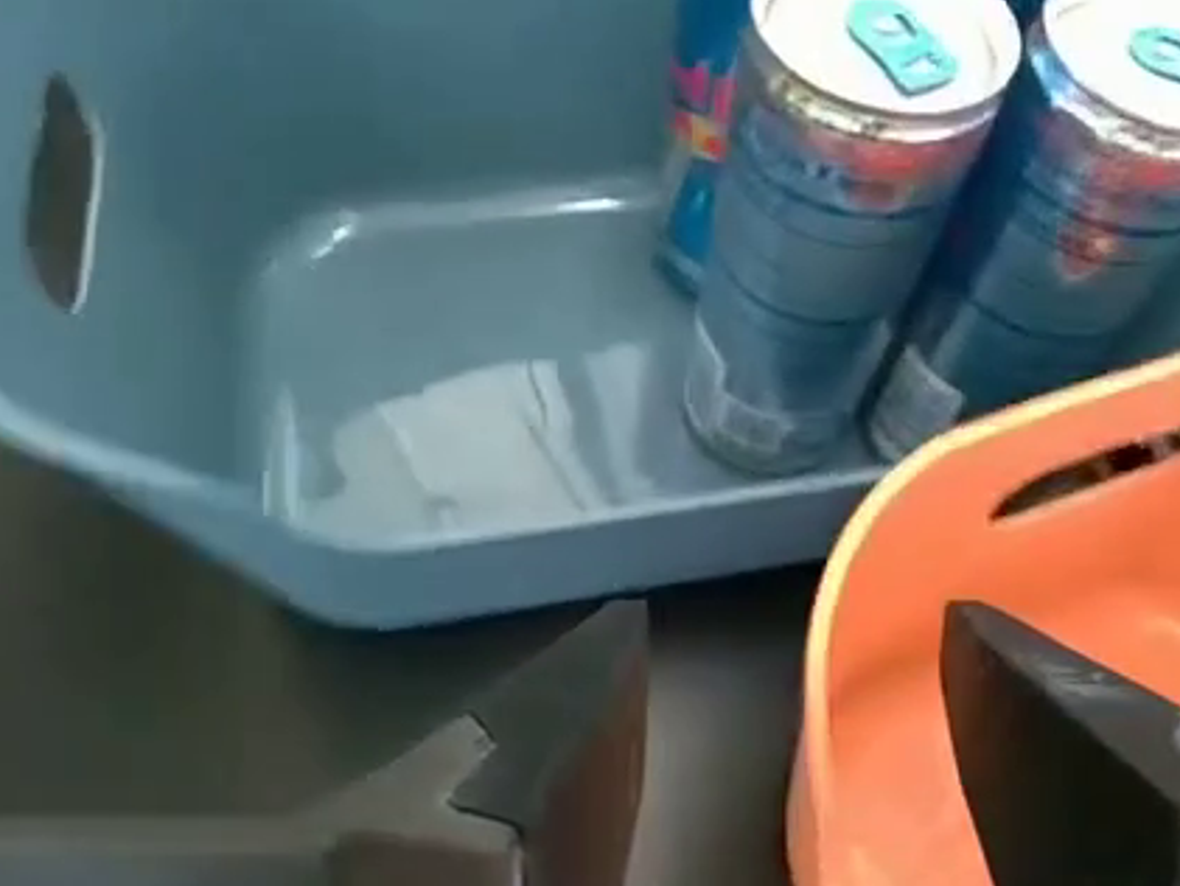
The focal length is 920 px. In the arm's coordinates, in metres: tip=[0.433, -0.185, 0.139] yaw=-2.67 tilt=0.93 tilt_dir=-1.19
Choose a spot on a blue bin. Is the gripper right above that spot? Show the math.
Blue bin: pixel (351, 360)
Where the gripper would land: (684, 857)
Offset right in the image ≈ -0.104 m
Offset up in the image ≈ 0.139 m
Image right, in the arm's axes = (cos(yaw), sin(yaw)) = (cos(-2.67), sin(-2.67)) = (-0.891, -0.454)
Image up, in the arm's axes = (-sin(yaw), cos(yaw)) = (0.454, -0.891)
Move = offset right * image right + offset up * image up = -0.104 * (-0.891, -0.454) + 0.139 * (0.454, -0.891) = (0.156, -0.077) m
Goal = tip + move = (0.433, -0.185) + (0.156, -0.077) = (0.589, -0.262) m
Distance to move = sqrt(0.156^2 + (-0.077)^2) = 0.174 m
Lined up (within 0.02 m)? 0.174 >= 0.02, so no
